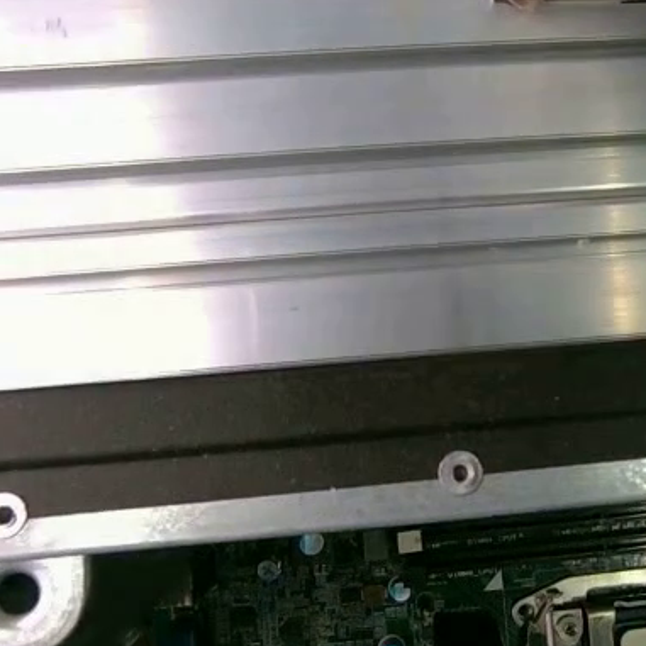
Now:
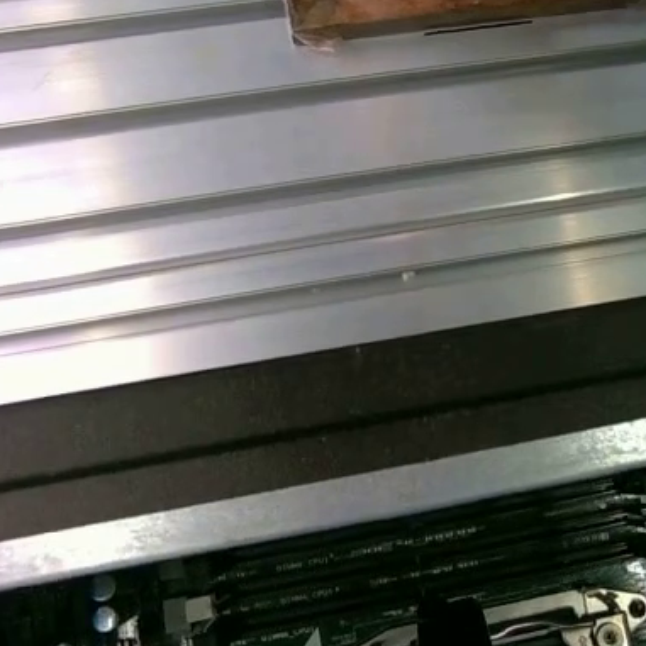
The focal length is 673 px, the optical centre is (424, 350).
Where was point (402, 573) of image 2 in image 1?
[585, 527]
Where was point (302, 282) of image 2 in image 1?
[488, 239]
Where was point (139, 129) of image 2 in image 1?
[338, 73]
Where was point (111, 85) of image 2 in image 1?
[313, 26]
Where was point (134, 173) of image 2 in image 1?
[331, 117]
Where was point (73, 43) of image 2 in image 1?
out of view
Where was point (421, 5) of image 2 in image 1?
out of view
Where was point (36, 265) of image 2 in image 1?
[233, 199]
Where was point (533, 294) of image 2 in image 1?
out of view
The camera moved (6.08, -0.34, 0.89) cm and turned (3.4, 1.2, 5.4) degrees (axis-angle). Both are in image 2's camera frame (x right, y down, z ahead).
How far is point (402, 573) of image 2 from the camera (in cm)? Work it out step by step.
Same point in image 1: (585, 527)
Lens distortion: small
Corrected for the turn = (585, 527) rotated by (-3.4, -1.2, -5.4) degrees = (591, 554)
Shift in x = 591 - 402 = 189 px
Pixels from centre = 591 - 424 = 167 px
Depth = (focal length · move right - pixels from centre · move ahead) / shift = (673 · 6.08 - 167 · 0.89) / 189 = (4091.84 - 148.63) / 189 = 3943.21 / 189 = 20.9 cm
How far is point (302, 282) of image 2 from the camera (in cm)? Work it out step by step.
Same point in image 1: (488, 239)
Lens distortion: small
Corrected for the turn = (488, 239) rotated by (-3.4, -1.2, -5.4) degrees = (465, 275)
Shift in x = 465 - 302 = 163 px
Pixels from centre = 465 - 424 = 41 px
Depth = (focal length · move right - pixels from centre · move ahead) / shift = (673 · 6.08 - 41 · 0.89) / 163 = (4091.84 - 36.49) / 163 = 4055.35 / 163 = 24.9 cm
